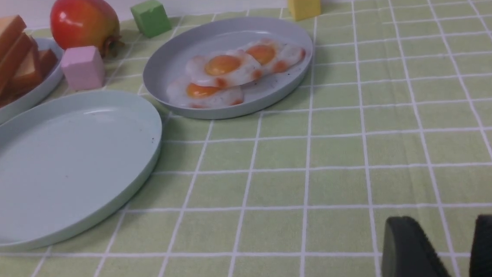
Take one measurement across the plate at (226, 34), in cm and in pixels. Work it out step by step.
Real span ≈ 18.3 cm
Edges: (145, 86), (313, 50)
Span in pixels = √((313 − 145)² + (86 − 50)²) = 172 px
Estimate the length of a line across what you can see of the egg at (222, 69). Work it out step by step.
Real span ≈ 7.3 cm
Edges: (189, 76), (258, 62)
Span in pixels = √((258 − 189)² + (76 − 62)²) = 70 px
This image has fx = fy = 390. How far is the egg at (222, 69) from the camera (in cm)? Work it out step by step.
Depth = focal length × real span ÷ span in pixels = 390 × 7.3 ÷ 70 = 40.7 cm
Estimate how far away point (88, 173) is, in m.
0.347
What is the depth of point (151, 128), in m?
0.375
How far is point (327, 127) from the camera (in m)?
0.354
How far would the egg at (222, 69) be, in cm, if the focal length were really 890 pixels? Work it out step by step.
Depth = focal length × real span ÷ span in pixels = 890 × 7.3 ÷ 70 = 92.8 cm
